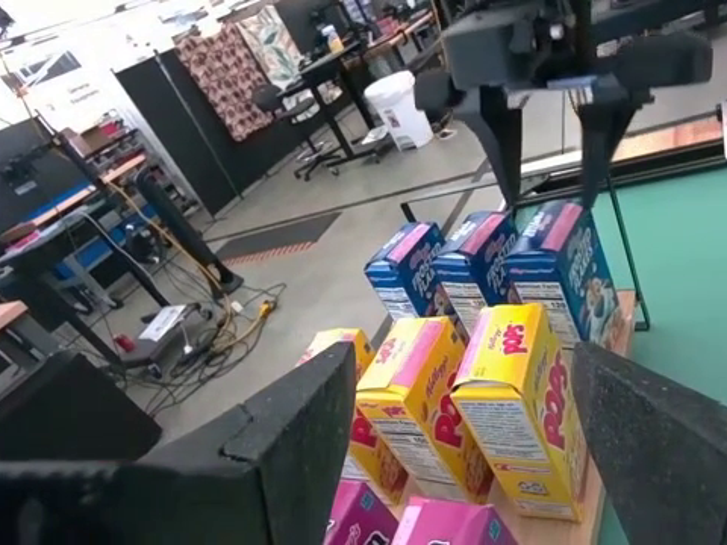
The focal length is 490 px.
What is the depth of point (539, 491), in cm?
29.0
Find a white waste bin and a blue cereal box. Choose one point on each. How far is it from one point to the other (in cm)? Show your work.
White waste bin: pixel (388, 93), depth ≈ 415.7 cm
Blue cereal box: pixel (556, 258), depth ≈ 32.7 cm
Offset across the image ≈ 159.2 cm
Depth offset = 415.7 - 32.7 = 383.0 cm
Total distance = √(offset across the image² + depth offset²) = √(159.2² + 383.0²) = 414.8 cm
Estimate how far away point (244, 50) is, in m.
5.461
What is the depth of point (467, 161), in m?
3.545
